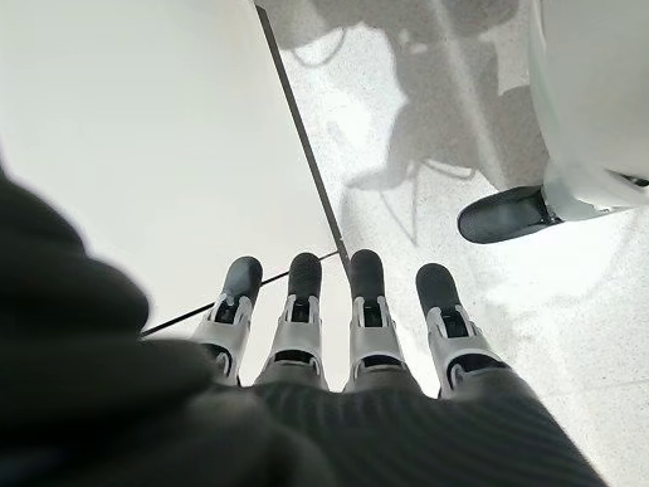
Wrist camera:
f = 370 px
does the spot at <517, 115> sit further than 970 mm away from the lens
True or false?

false

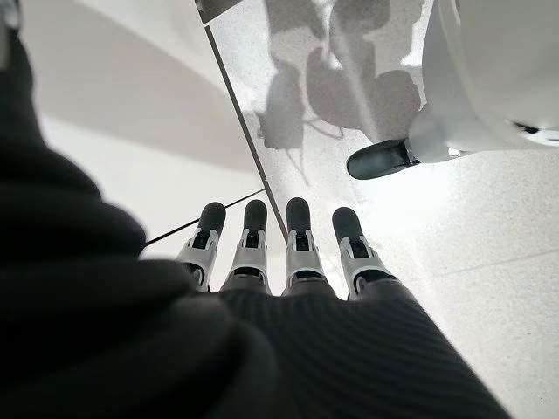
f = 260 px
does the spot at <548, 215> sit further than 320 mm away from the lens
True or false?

true

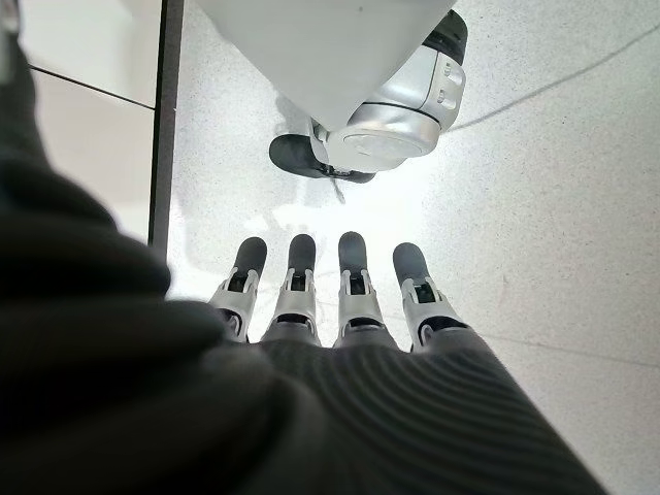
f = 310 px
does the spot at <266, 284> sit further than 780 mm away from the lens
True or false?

false

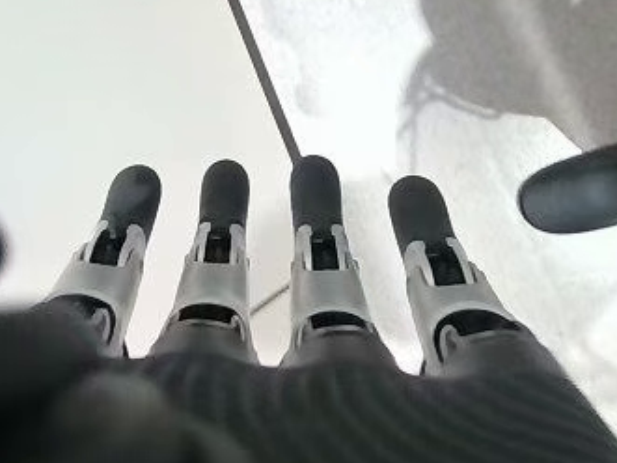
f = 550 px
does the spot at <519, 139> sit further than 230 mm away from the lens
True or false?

true

